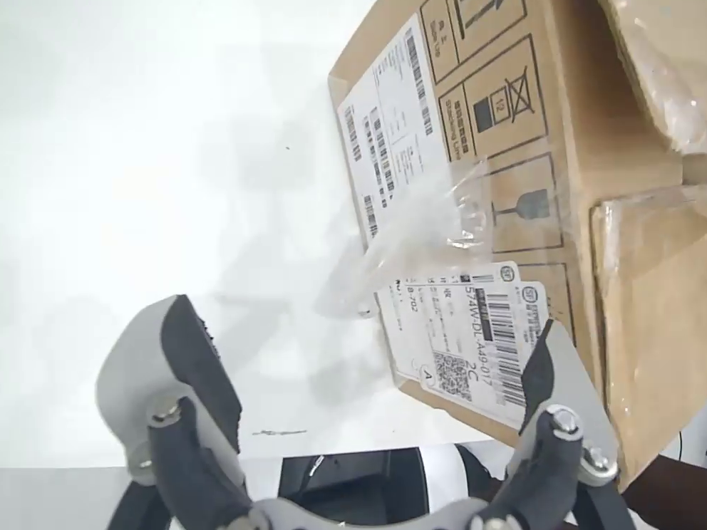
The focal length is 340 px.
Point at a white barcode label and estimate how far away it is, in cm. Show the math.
Location: (348, 113)
Opposite edges: (347, 107), (357, 161)
Apparent size = √((357 - 347)² + (161 - 107)²) = 55 px
Actual size ≈ 3.4 cm
Distance = focal length · actual size / apparent size = 340 · 3.4 / 55 = 21.0 cm
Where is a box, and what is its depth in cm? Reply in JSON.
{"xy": [510, 90], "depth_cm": 11.3}
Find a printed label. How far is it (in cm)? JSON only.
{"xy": [462, 335], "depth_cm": 18.2}
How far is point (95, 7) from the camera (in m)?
0.166
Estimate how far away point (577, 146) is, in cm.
10.5
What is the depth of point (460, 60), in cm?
12.7
